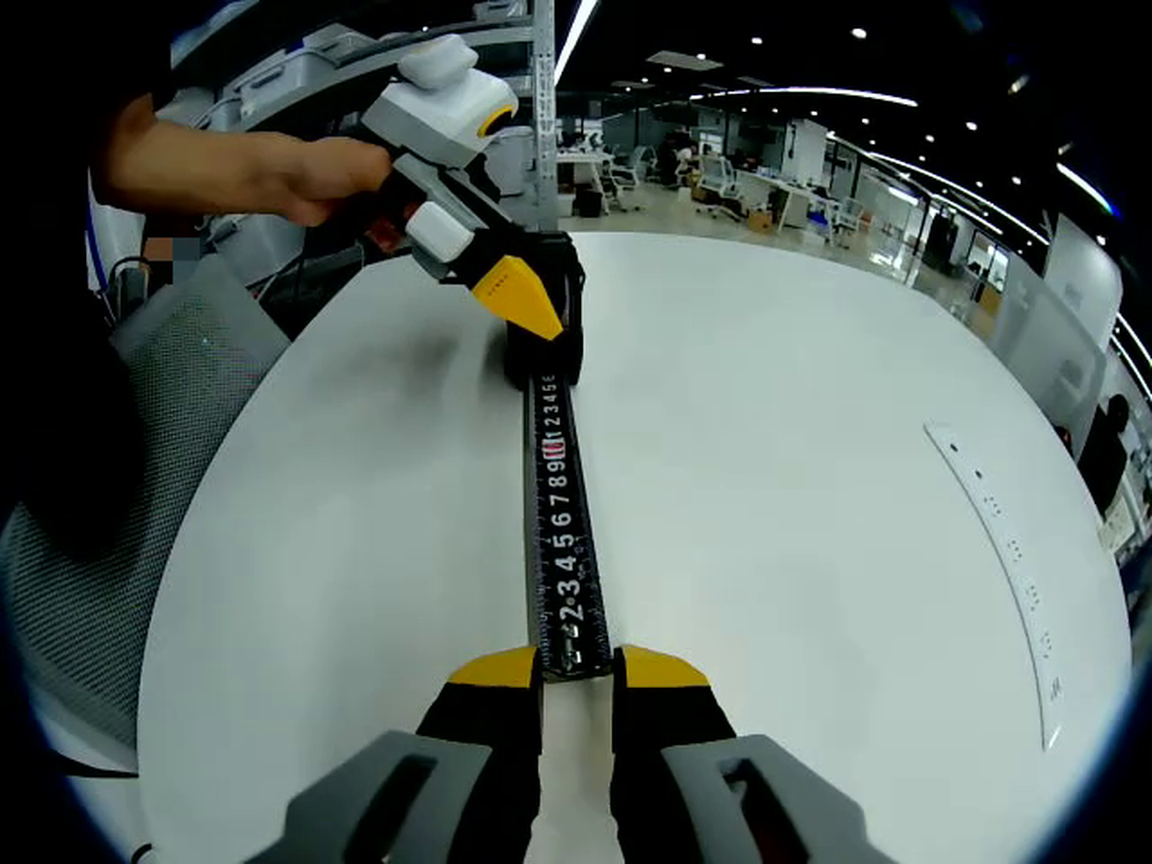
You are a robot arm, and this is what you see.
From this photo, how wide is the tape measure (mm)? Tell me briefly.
Close to 24 mm.
